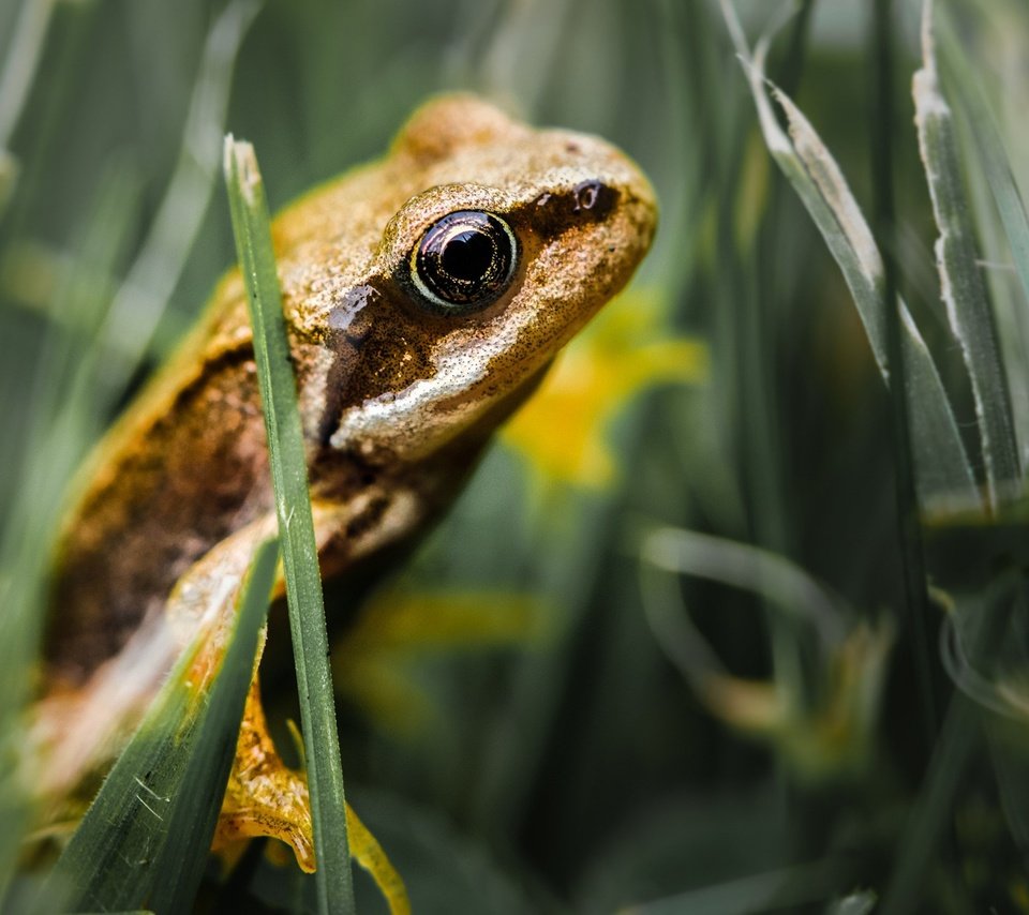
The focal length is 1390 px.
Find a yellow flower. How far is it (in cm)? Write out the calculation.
Position in the image: (600, 391)
Opposite edges: (534, 468), (662, 310)
Size in the image = √((662 − 534)² + (468 − 310)²) = 203 px
True size ≈ 1.2 cm
Depth = focal length × true size ÷ size in the image = 1390 × 1.2 ÷ 203 = 8.2 cm
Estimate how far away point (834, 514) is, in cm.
8.1
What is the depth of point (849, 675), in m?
0.072
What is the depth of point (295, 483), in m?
0.052
